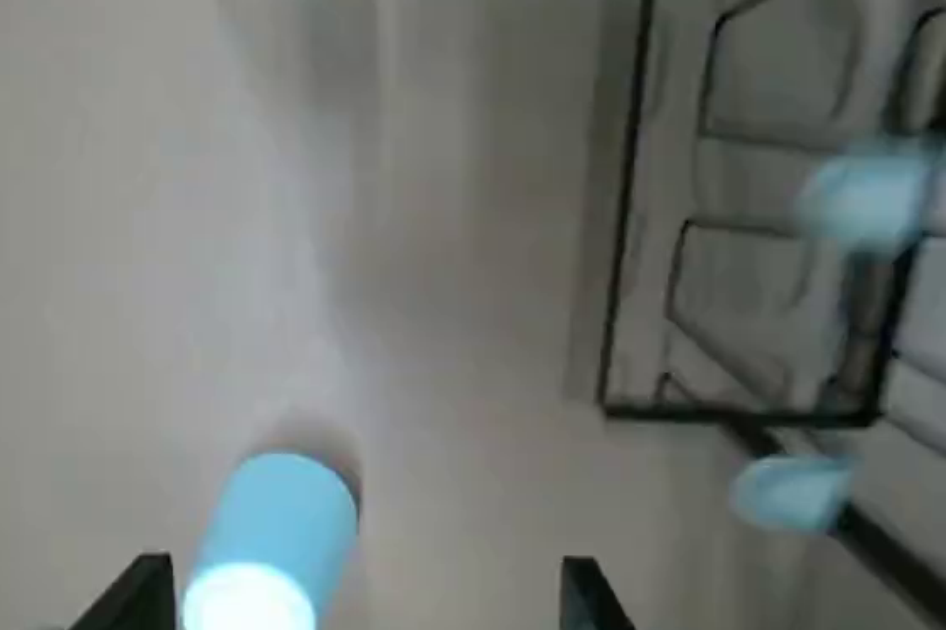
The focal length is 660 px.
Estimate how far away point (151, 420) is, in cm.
33.9
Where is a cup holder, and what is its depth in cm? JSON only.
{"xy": [743, 244], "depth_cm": 30.0}
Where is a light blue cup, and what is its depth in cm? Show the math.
Pixel: (268, 561)
Opposite edges: (205, 536), (335, 591)
Size in pixels = √((335 − 205)² + (591 − 536)²) = 141 px
Real size ≈ 6.3 cm
Distance = focal length × real size ÷ size in pixels = 660 × 6.3 ÷ 141 = 29.5 cm
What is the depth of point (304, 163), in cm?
29.8
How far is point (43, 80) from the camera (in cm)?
29.0
